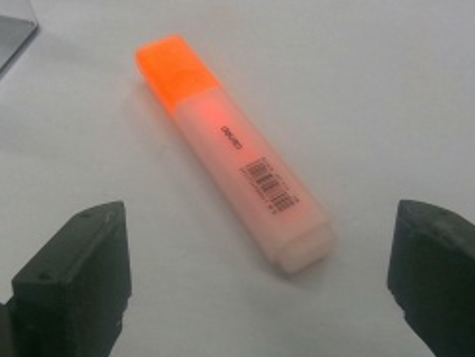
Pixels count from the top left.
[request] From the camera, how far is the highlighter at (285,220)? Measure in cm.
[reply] 13.9 centimeters.
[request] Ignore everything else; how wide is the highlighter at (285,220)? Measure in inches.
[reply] 0.9 inches.
